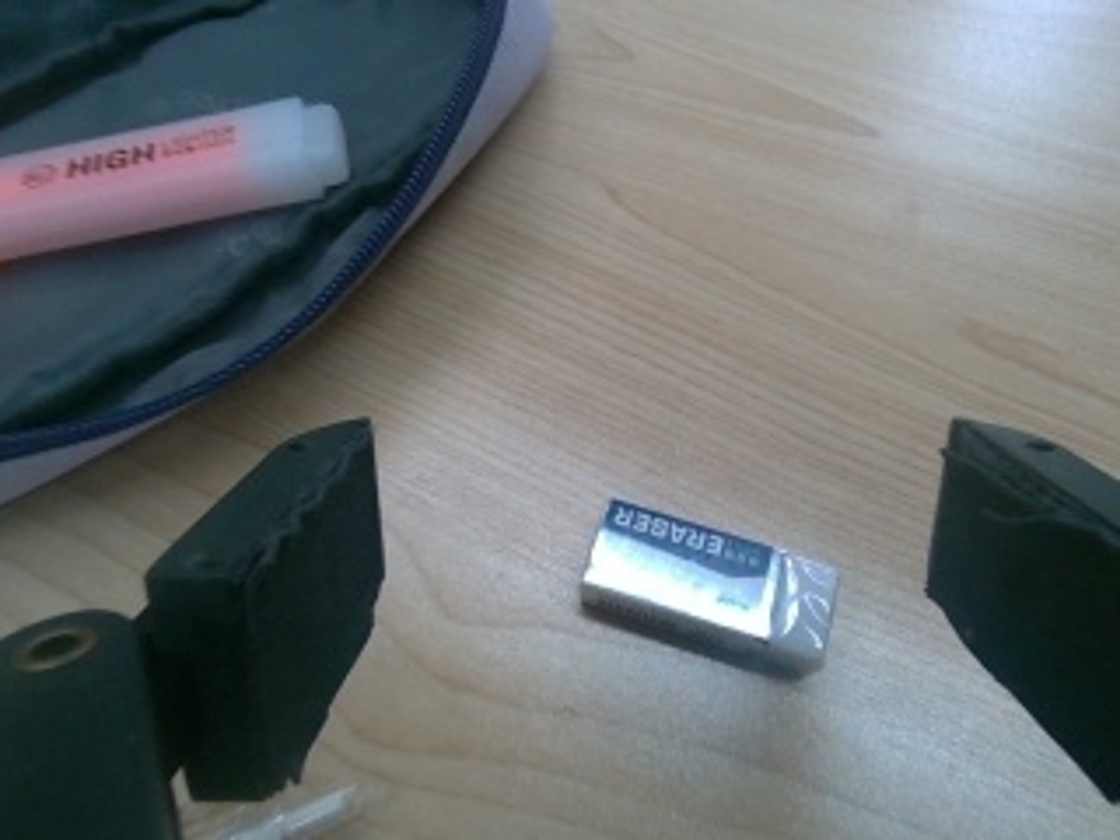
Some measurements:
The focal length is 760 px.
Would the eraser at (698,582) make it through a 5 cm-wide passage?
yes
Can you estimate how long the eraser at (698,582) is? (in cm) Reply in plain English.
It's 4.4 cm long.
